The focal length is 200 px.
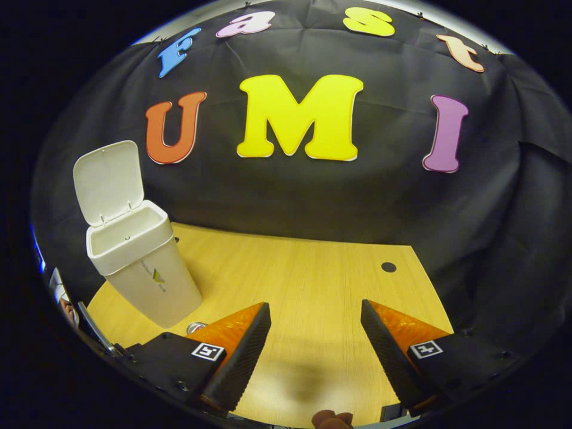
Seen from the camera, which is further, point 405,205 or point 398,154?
point 405,205

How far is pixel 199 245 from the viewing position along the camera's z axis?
2.222 ft

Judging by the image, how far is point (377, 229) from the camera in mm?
609

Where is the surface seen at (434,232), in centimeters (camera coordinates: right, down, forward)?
(54.5, 7.1, 54.5)

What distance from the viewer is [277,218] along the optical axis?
662mm

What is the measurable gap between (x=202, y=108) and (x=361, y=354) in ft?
2.98

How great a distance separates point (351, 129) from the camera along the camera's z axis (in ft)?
1.49

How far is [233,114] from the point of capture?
1.657 feet

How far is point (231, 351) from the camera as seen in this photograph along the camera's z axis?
0.07 meters

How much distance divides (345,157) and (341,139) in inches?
2.36

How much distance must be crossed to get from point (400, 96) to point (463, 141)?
269mm

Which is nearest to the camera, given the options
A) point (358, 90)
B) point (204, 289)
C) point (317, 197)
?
point (358, 90)

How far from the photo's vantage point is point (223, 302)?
17.38 inches

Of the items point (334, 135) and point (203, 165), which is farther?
point (203, 165)

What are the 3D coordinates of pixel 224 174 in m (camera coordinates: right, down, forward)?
(-0.207, -0.148, 0.602)

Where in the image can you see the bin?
(140, 262)

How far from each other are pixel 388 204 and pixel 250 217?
1.554 ft

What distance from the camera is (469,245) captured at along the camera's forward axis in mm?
498
